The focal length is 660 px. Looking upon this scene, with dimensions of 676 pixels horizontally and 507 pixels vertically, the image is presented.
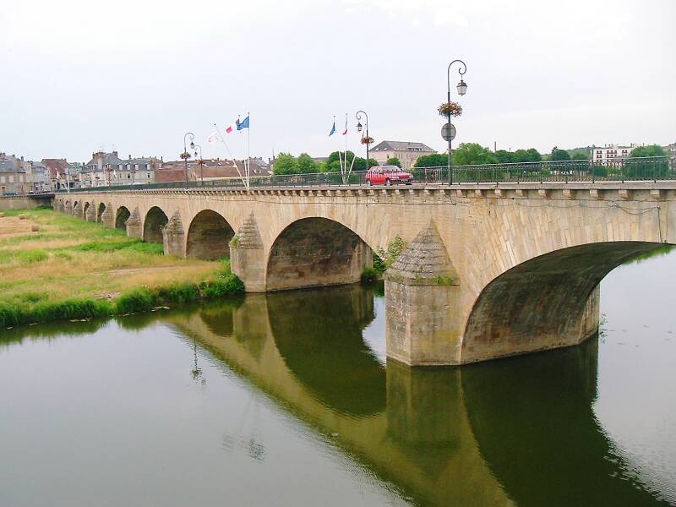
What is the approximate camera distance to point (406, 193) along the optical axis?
21.7 m

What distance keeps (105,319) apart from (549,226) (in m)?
21.0

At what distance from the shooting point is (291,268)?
34.8 m

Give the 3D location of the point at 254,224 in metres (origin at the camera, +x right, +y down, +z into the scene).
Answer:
(-4.38, -1.54, 35.00)

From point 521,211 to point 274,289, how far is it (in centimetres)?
1999

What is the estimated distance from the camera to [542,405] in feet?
58.7

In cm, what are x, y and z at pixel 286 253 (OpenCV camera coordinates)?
(-263, 2, 3422)

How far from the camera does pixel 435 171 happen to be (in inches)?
878

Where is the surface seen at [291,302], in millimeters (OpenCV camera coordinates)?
(-2261, 2385, 32625)

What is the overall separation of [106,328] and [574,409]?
19280 mm

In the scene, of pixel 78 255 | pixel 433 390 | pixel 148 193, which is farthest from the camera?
pixel 148 193

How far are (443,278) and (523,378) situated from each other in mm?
3792

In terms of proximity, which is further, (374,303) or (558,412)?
(374,303)

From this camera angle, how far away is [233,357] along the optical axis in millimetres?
24172

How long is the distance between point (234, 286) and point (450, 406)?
18547 millimetres

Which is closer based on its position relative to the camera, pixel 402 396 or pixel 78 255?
pixel 402 396

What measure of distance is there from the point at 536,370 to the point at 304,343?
8994 mm

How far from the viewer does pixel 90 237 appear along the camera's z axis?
59.8 m

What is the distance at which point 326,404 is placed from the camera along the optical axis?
18844 mm

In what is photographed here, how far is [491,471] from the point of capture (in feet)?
47.7

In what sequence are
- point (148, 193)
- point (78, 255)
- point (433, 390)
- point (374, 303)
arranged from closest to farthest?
point (433, 390) < point (374, 303) < point (78, 255) < point (148, 193)

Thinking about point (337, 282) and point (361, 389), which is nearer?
point (361, 389)

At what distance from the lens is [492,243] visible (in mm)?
17844
